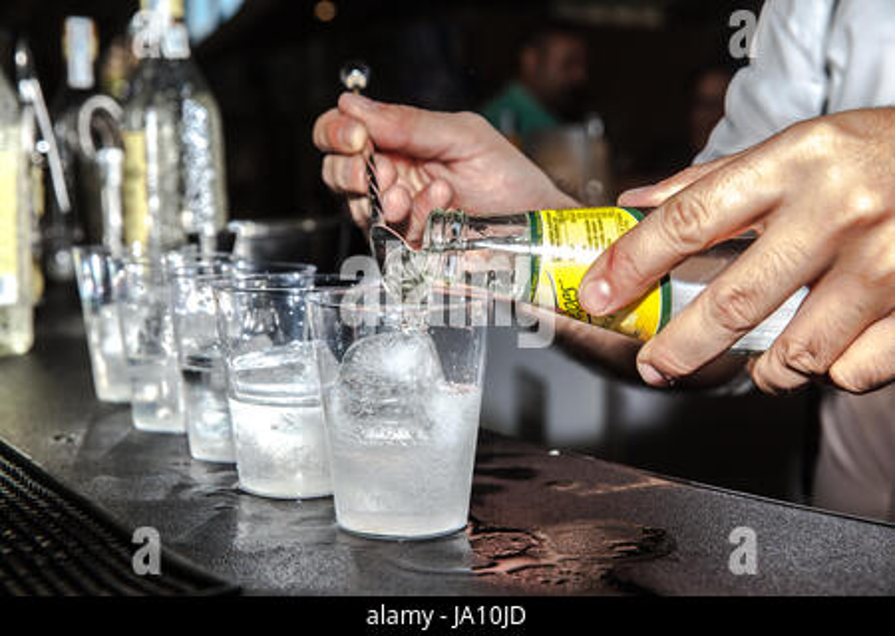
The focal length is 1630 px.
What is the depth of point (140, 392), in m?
0.781
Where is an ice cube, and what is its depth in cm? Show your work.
Pixel: (386, 386)
Endpoints: (358, 440), (416, 332)
Apparent size = sqrt((416 - 358)^2 + (440 - 332)^2) = 123 px
Actual size ≈ 4.6 cm
Distance = focal length * actual size / apparent size = 1630 * 4.6 / 123 = 61.0 cm
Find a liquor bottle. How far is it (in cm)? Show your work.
Pixel: (565, 263)
Endpoints: (426, 239), (796, 307)
Apparent size = sqrt((796 - 426)^2 + (307 - 239)^2) = 376 px
Actual size ≈ 15.9 cm
Distance = focal length * actual size / apparent size = 1630 * 15.9 / 376 = 68.9 cm
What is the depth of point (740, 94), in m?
0.970
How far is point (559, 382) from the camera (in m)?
1.195
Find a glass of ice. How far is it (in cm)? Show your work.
Pixel: (400, 408)
Endpoints: (388, 297), (408, 537)
Apparent size = sqrt((408 - 388)^2 + (537 - 297)^2) = 241 px
Actual size ≈ 9.1 cm
Distance = focal length * actual size / apparent size = 1630 * 9.1 / 241 = 61.5 cm
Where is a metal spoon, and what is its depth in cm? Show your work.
Pixel: (372, 185)
Endpoints: (353, 62), (382, 271)
Apparent size = sqrt((382 - 353)^2 + (271 - 62)^2) = 211 px
Actual size ≈ 11.1 cm
Distance = focal length * actual size / apparent size = 1630 * 11.1 / 211 = 85.7 cm
